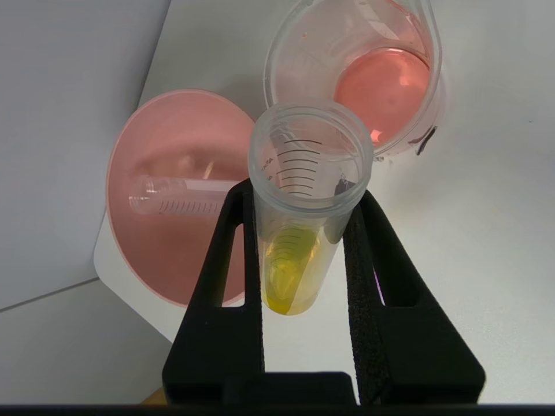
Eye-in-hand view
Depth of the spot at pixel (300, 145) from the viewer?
That's 11.9 centimeters.

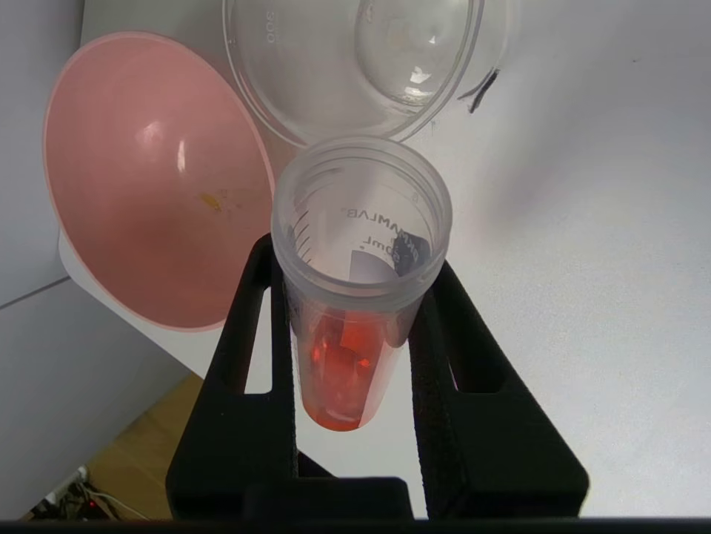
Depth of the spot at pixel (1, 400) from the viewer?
That's 41.5 centimeters.

